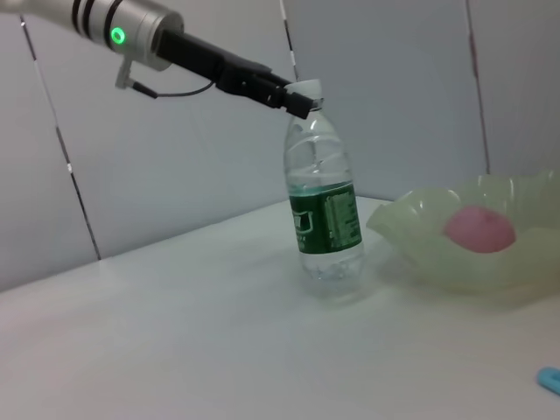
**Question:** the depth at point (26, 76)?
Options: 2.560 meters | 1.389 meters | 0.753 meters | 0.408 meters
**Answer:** 0.753 meters

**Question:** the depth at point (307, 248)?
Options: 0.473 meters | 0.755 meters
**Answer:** 0.473 meters

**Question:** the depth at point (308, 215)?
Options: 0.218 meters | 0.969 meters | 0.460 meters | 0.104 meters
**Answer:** 0.460 meters

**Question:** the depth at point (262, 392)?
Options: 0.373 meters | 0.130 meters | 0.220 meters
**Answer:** 0.373 meters

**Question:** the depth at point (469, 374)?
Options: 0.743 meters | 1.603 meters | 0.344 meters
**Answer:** 0.344 meters

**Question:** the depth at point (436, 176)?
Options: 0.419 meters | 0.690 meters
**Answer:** 0.690 meters

